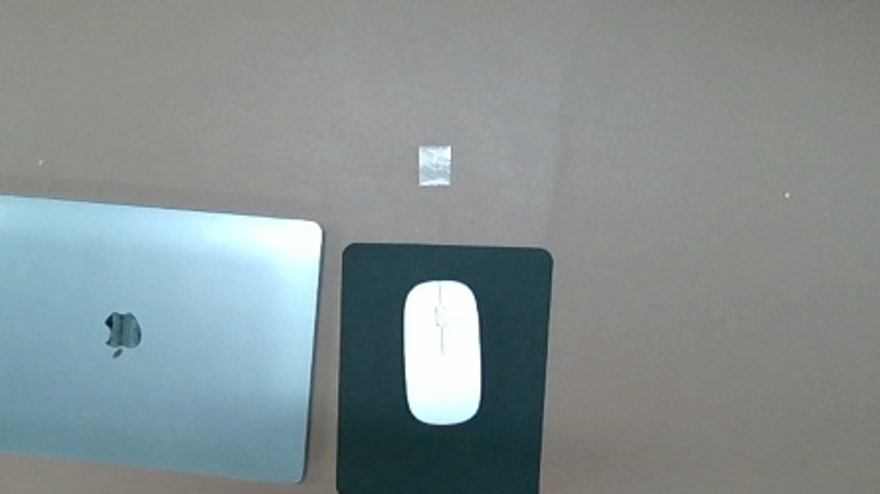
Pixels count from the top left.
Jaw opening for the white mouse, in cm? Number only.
5.9
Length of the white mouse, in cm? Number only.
11.3
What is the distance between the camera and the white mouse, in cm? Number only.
60.0
